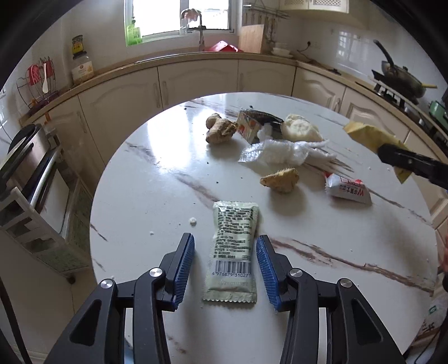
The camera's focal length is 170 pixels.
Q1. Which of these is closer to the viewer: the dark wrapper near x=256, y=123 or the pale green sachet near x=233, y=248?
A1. pale green sachet

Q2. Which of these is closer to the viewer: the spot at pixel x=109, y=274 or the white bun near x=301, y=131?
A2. spot at pixel x=109, y=274

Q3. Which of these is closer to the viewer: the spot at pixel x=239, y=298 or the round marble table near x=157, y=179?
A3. spot at pixel x=239, y=298

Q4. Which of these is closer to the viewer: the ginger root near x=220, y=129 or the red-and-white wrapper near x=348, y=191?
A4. red-and-white wrapper

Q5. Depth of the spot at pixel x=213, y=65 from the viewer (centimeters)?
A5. 73.0

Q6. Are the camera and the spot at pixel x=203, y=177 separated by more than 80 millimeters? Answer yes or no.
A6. Yes

